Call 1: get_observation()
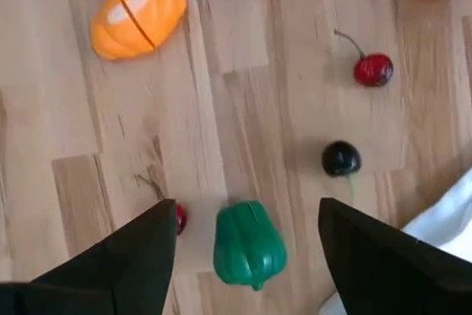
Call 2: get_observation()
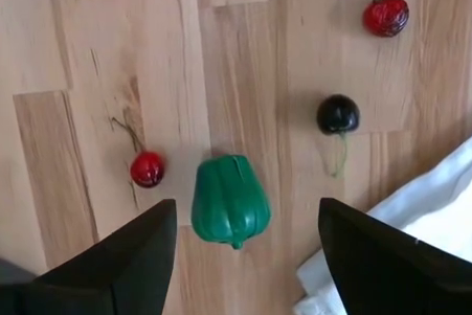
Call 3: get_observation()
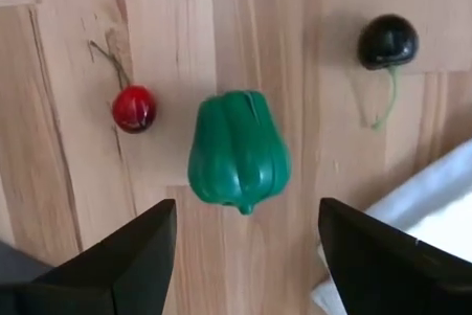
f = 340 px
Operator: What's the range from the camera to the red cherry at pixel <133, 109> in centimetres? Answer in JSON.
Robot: {"result_cm": 16.7}
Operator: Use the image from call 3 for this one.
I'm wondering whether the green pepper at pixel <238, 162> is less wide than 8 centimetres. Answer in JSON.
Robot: {"result": true}
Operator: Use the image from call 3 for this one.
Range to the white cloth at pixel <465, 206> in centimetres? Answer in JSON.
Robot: {"result_cm": 16.7}
